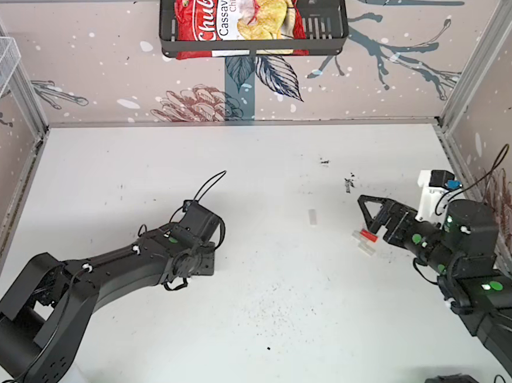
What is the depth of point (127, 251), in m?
0.599
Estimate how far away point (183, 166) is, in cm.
113.2
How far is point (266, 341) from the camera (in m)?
0.850
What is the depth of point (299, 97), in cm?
123.1
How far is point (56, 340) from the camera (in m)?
0.450
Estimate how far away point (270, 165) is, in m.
1.130
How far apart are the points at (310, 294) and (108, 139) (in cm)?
68.1
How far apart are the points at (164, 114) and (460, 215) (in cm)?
85.5
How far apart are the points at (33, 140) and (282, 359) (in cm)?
91.9
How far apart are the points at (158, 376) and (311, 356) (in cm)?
29.9
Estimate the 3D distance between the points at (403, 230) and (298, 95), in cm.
60.5
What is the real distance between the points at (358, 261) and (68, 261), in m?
0.675
